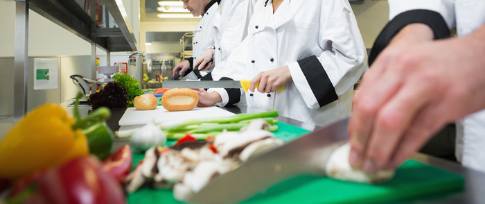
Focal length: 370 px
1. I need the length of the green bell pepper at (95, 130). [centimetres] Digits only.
9
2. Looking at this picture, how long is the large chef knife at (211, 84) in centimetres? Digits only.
35
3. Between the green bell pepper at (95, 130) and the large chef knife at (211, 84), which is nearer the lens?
green bell pepper
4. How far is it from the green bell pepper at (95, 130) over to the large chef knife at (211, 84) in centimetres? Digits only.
58
